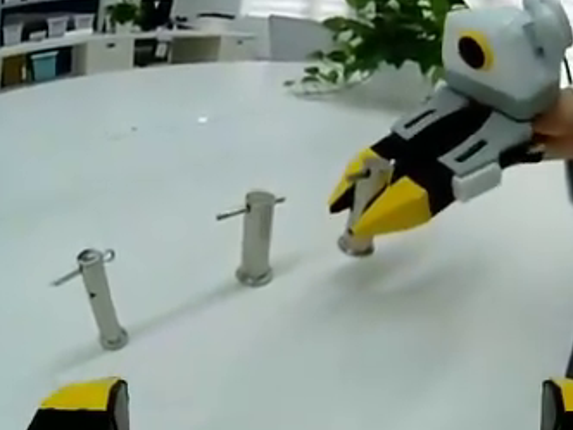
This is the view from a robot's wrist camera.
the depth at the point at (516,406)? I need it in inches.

I'd say 6.9 inches.

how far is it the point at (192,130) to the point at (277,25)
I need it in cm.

They're about 106.7 centimetres apart.

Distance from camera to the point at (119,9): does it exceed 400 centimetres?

no

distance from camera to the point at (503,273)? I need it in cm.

Maybe 30.1 centimetres.

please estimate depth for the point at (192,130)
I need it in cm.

Its depth is about 52.7 centimetres.

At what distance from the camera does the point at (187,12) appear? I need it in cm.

Somewhere near 465.9 centimetres.

